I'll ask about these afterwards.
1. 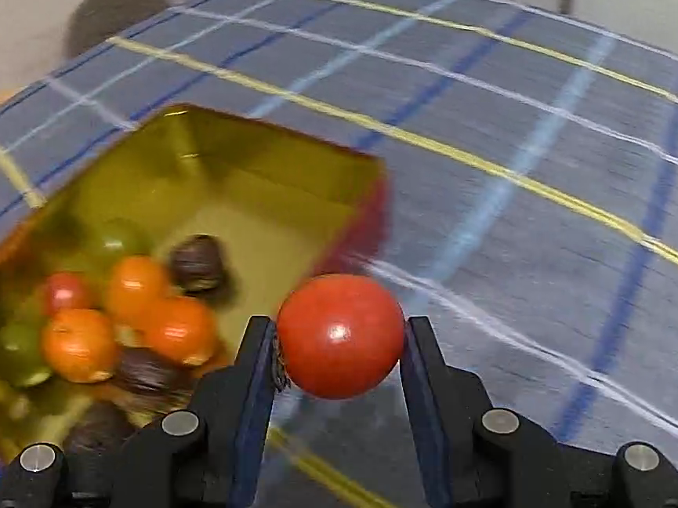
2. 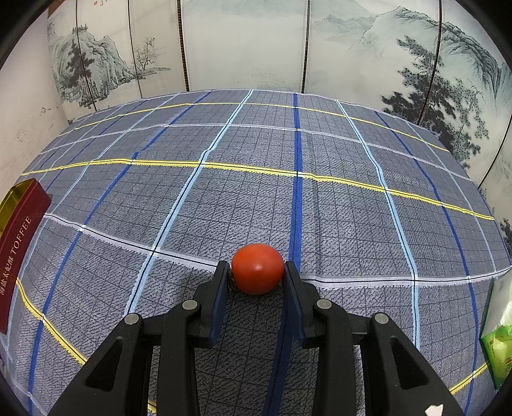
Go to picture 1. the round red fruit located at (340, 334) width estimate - 3 cm.
